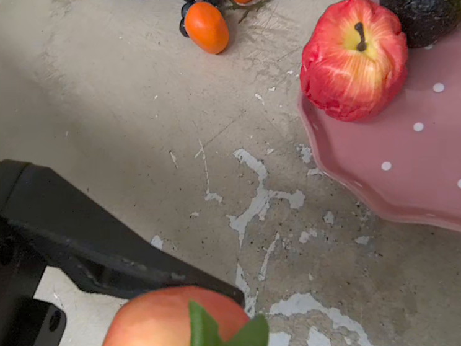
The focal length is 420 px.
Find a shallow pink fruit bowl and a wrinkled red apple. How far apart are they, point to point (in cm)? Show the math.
Shallow pink fruit bowl: at (452, 162), depth ≈ 27.0 cm
Wrinkled red apple: at (357, 48), depth ≈ 25.8 cm
Gap in the image plane ≈ 9.2 cm
Depth gap = 27.0 − 25.8 = 1.2 cm
Distance = √(gap in the image plane² + depth gap²) = √(9.2² + 1.2²) = 9.3 cm
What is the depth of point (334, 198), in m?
0.300
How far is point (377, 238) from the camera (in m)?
0.279
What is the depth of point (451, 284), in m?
0.254
